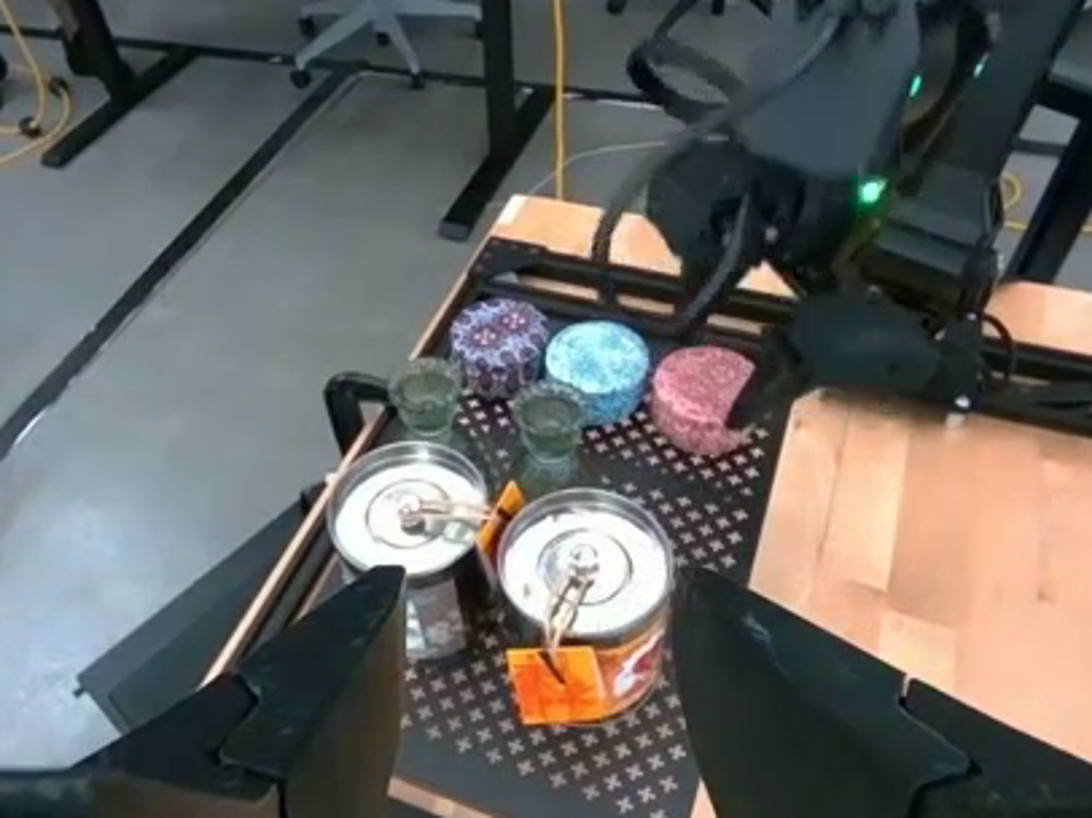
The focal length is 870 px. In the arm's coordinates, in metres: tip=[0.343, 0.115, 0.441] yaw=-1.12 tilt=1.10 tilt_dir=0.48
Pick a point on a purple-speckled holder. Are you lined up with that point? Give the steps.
Purple-speckled holder: at (498, 335)
Going straight down, the gripper lands: below the picture
Offset right in the picture ≈ -0.003 m
Offset up in the picture ≈ 0.364 m
Picture right, in the arm's axes = (cos(yaw), sin(yaw)) = (cos(-1.12), sin(-1.12)) = (0.436, -0.900)
Picture up, in the arm's axes = (-sin(yaw), cos(yaw)) = (0.900, 0.436)
Move = offset right * picture right + offset up * picture up = -0.003 * (0.436, -0.900) + 0.364 * (0.900, 0.436) = (0.326, 0.161) m
New position = tip + move = (0.343, 0.115) + (0.326, 0.161) = (0.669, 0.276) m
Length of the move = sqrt(0.326^2 + 0.161^2) = 0.364 m
Lined up (within 0.02 m)? 0.364 >= 0.02, so no
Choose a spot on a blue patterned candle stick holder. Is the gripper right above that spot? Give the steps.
Blue patterned candle stick holder: at (595, 353)
Going straight down, the gripper lands: below the picture
Offset right in the picture ≈ 0.055 m
Offset up in the picture ≈ 0.343 m
Picture right, in the arm's axes = (cos(yaw), sin(yaw)) = (cos(-1.12), sin(-1.12)) = (0.436, -0.900)
Picture up, in the arm's axes = (-sin(yaw), cos(yaw)) = (0.900, 0.436)
Move = offset right * picture right + offset up * picture up = 0.055 * (0.436, -0.900) + 0.343 * (0.900, 0.436) = (0.333, 0.100) m
New position = tip + move = (0.343, 0.115) + (0.333, 0.100) = (0.676, 0.215) m
Length of the move = sqrt(0.333^2 + 0.100^2) = 0.348 m
Lined up (within 0.02 m)? 0.348 >= 0.02, so no
